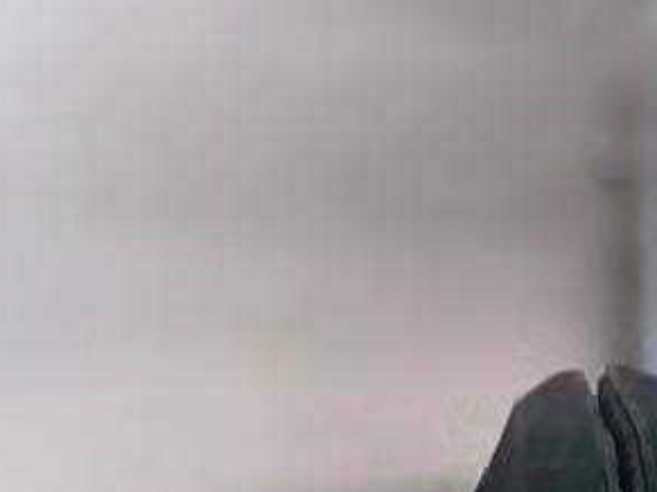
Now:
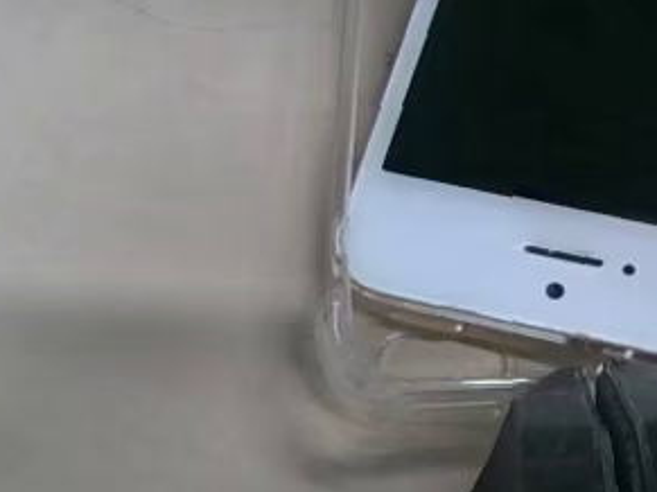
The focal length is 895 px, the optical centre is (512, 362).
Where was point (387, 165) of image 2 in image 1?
hidden
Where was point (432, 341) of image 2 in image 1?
out of view
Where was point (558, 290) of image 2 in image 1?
out of view
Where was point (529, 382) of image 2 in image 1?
out of view
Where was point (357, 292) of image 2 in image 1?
out of view
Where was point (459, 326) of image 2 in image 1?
out of view
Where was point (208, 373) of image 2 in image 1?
out of view
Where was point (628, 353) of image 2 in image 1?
out of view
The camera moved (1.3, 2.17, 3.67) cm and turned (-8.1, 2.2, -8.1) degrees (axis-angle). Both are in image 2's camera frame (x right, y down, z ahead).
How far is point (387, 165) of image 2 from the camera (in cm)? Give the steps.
In image 1: hidden, so can't triangulate
Depth: about 11.4 cm
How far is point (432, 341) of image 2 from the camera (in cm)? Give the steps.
In image 1: out of view, so can't triangulate
Depth: about 10.6 cm
